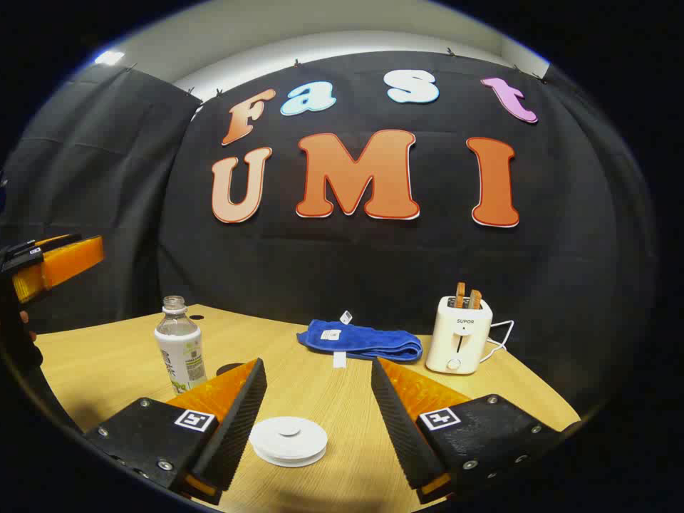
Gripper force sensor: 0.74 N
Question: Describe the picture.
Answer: A two-jawed gripper faces a wooden table with household items on it, in front of a black curtain with colourful letters.

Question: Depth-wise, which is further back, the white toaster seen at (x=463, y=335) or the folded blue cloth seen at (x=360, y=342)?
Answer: The folded blue cloth

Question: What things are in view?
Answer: In view are a bottle, a blue cloth, a toaster with bread, a round white lid-like object, a table, gripper jaws and letters on a black curtain.

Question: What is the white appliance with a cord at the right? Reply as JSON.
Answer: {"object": "toaster"}

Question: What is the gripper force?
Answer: The gripper force is 0.74 N.

